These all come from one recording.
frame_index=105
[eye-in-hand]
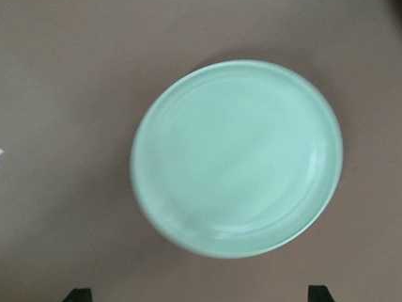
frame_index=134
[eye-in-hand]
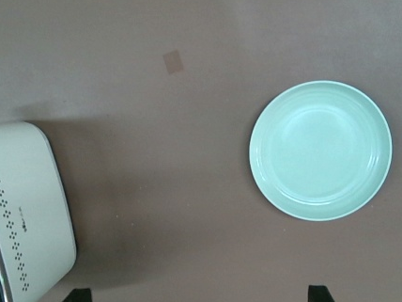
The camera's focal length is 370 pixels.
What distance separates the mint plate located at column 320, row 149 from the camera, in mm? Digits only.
519
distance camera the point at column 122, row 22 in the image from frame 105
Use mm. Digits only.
325
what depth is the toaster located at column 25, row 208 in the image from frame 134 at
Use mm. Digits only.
470
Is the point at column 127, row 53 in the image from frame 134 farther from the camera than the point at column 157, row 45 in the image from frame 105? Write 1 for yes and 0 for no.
1
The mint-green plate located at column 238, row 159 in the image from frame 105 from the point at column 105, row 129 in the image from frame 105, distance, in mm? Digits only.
132
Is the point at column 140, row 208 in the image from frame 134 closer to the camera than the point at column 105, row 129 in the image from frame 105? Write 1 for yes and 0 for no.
0
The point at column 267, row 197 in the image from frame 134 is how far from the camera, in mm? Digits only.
523
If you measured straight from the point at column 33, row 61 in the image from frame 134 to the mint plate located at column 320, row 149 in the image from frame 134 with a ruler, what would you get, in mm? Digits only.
445
